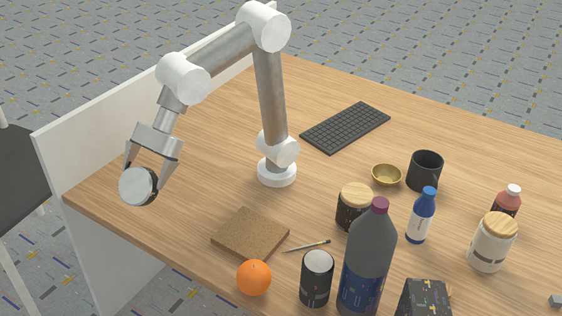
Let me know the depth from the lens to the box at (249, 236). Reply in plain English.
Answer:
Roughly 1108mm from the viewpoint.
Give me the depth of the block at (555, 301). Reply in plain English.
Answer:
Somewhere near 995mm.
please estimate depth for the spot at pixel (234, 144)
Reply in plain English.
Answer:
Maybe 1414mm.
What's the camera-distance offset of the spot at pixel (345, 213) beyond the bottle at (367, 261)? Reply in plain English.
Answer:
About 277mm further away.
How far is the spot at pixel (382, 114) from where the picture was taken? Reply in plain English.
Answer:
1537mm.
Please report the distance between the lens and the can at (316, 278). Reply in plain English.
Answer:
Maybe 915mm.
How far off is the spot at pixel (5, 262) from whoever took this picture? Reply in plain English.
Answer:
Close to 1375mm.
